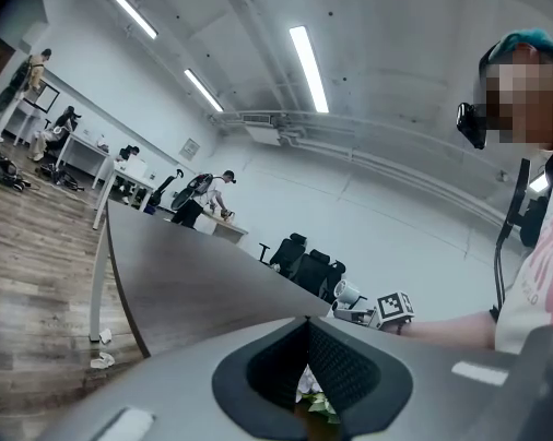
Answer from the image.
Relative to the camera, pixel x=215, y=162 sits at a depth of 5.07 meters.
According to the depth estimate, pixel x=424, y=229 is 2.12 meters from the camera.
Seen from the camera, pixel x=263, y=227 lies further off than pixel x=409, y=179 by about 1.37 meters.
